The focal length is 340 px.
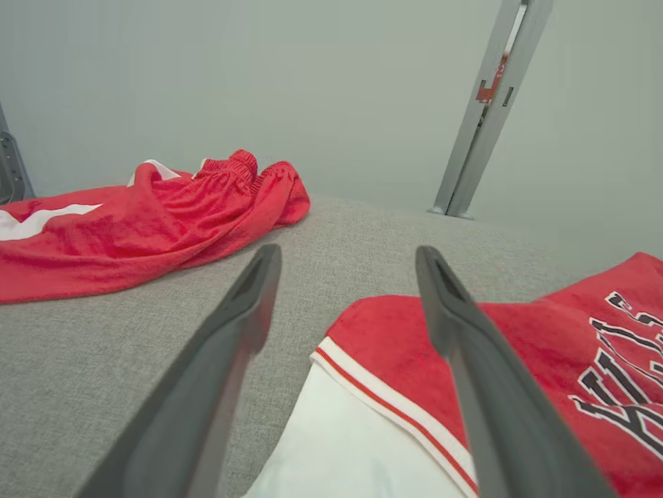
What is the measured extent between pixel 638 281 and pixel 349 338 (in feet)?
0.85

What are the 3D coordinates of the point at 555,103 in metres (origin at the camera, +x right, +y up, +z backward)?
(0.407, 0.265, -0.585)

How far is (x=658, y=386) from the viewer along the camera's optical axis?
0.19 metres

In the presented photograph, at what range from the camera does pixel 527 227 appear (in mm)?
727

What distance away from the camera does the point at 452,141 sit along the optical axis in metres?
0.64

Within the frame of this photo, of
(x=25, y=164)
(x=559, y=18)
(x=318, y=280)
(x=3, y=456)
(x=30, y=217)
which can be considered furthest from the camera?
(x=25, y=164)

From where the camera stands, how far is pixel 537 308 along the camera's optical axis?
21.4 cm

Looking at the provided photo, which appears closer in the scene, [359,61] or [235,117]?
[359,61]

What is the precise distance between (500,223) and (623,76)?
335 mm

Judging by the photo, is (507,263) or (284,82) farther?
(284,82)

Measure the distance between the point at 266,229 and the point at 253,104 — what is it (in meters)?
0.45

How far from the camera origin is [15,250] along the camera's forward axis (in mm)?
248

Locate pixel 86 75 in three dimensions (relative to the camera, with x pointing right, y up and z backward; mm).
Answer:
(-487, 344, -647)

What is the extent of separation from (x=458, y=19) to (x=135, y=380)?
2.136ft

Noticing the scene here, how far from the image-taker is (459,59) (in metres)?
0.56

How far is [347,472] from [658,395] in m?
0.19

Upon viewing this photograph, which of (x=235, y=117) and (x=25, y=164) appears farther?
(x=25, y=164)

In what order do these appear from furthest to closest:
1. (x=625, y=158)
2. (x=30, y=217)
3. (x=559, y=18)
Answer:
(x=625, y=158) > (x=559, y=18) > (x=30, y=217)

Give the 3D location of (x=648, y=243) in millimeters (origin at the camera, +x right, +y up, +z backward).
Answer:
(708, 13, -716)

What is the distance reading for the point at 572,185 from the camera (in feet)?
2.19

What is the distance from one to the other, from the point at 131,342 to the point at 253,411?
0.09m

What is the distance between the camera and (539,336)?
0.691 ft

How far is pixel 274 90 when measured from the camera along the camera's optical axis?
24.70 inches
